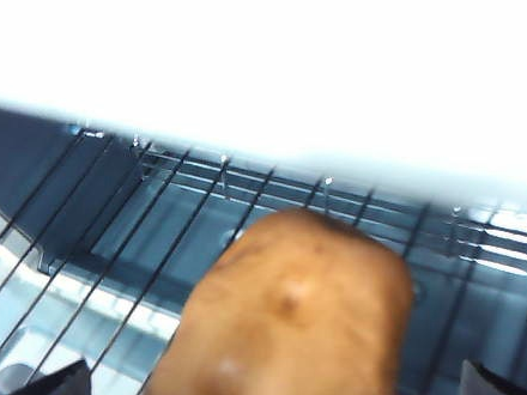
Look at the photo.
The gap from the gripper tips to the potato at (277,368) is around 2 cm.
